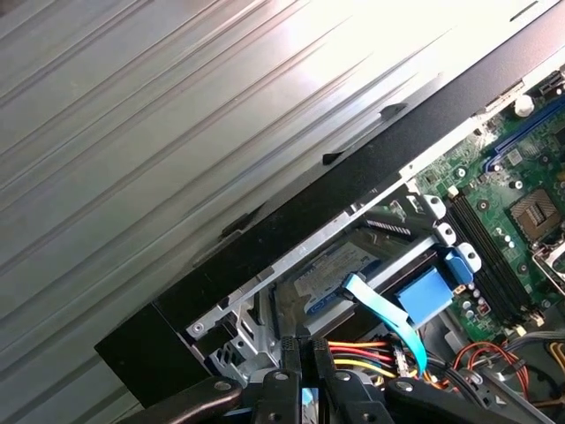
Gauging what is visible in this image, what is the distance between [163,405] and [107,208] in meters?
0.276

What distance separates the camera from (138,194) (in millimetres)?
327

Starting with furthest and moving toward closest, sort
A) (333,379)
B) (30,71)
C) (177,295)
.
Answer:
(30,71) > (177,295) > (333,379)

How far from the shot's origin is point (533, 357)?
35.2 cm

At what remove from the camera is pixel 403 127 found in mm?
160

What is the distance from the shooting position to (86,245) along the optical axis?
328mm

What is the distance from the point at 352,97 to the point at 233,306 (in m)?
0.246

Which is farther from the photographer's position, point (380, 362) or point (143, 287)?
point (143, 287)

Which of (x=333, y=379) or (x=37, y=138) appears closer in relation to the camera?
(x=333, y=379)

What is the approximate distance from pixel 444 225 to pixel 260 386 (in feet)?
0.412

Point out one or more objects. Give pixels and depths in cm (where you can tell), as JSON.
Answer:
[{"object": "disk", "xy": [328, 276], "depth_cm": 25.8}, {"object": "pale blue ribbon cable", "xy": [384, 316]}]

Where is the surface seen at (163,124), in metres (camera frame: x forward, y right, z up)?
(0.324, -0.110, 0.085)

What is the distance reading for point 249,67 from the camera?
0.325m

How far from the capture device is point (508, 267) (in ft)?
1.074

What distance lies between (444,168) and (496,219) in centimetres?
7.2

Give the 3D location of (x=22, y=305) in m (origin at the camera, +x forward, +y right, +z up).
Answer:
(0.328, -0.247, -0.084)

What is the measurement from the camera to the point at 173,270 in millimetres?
334

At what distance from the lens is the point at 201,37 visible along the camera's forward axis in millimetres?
320
